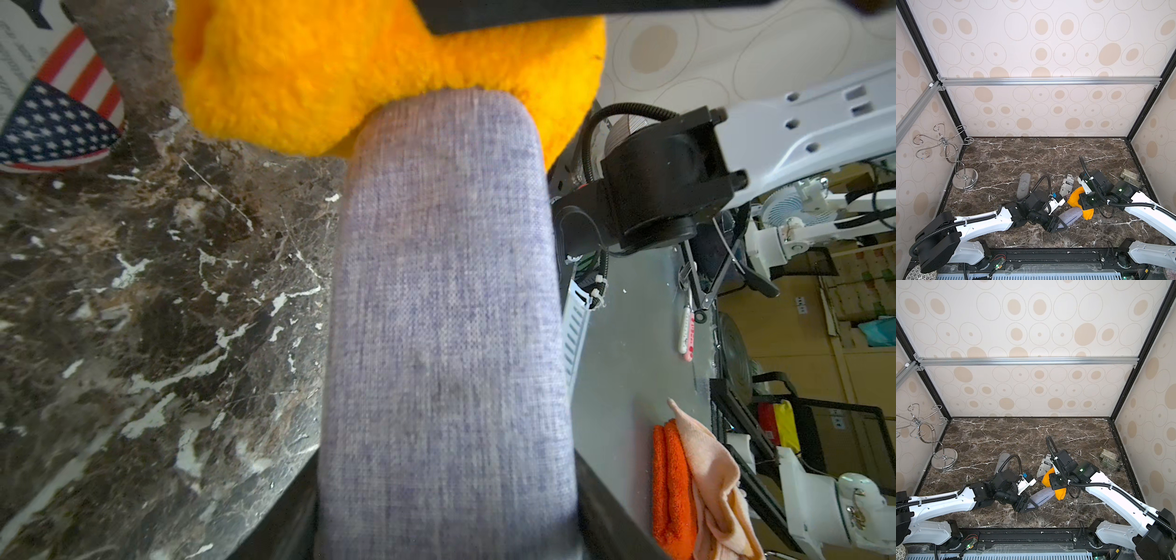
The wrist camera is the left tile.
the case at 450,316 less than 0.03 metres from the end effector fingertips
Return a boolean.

false

